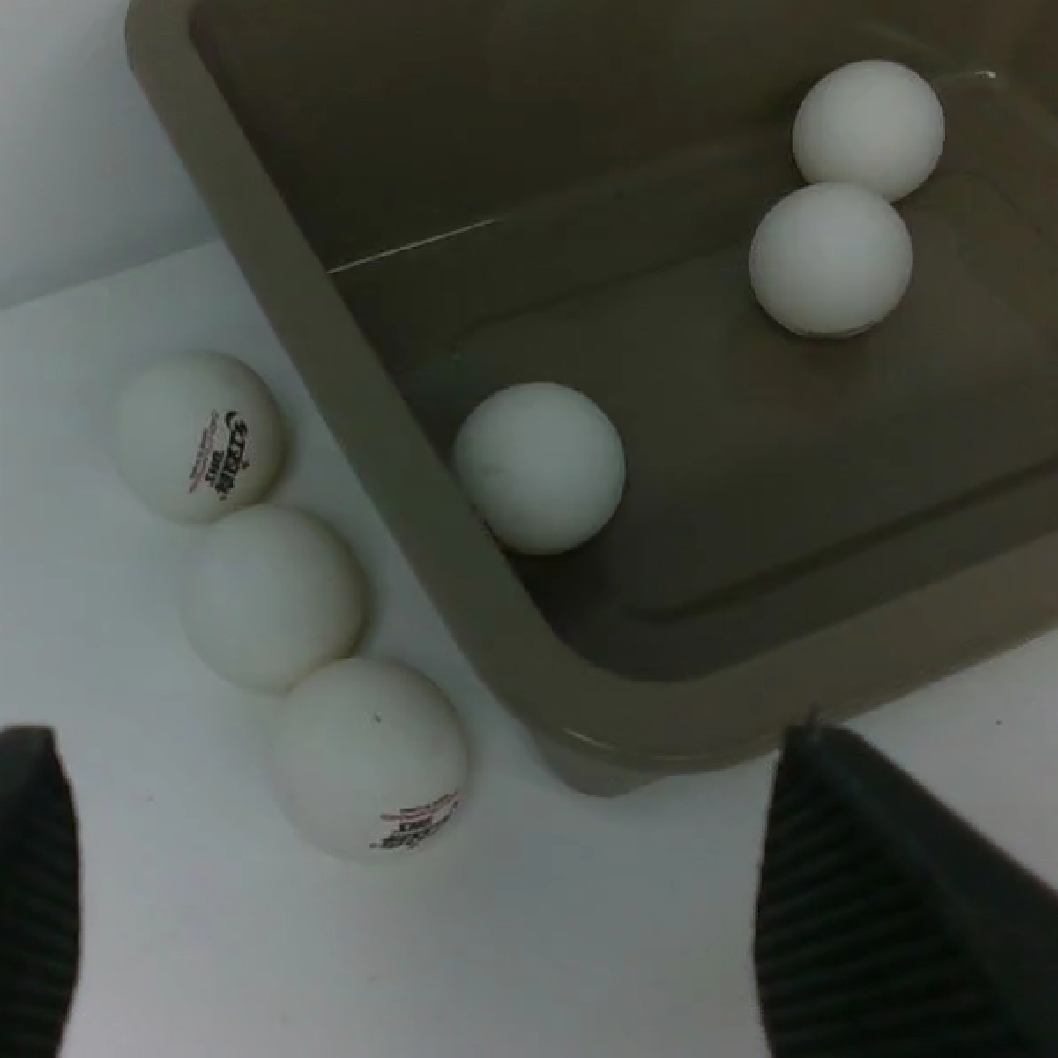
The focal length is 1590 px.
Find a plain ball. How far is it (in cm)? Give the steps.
Position in the image: (871, 117)
Endpoints: (802, 109), (942, 144)
Apparent span = √((942 - 802)² + (144 - 109)²) = 144 px
Real span ≈ 3.8 cm
Distance from the camera = focal length × real span / apparent span = 1590 × 3.8 / 144 = 42.0 cm
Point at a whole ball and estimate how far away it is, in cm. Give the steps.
Position in the image: (277, 584)
Endpoints: (190, 642), (348, 549)
Apparent span = √((348 - 190)² + (642 - 549)²) = 183 px
Real span ≈ 3.8 cm
Distance from the camera = focal length × real span / apparent span = 1590 × 3.8 / 183 = 33.0 cm
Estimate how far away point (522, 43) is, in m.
0.395
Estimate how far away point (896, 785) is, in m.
0.105
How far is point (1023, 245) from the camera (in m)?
0.445
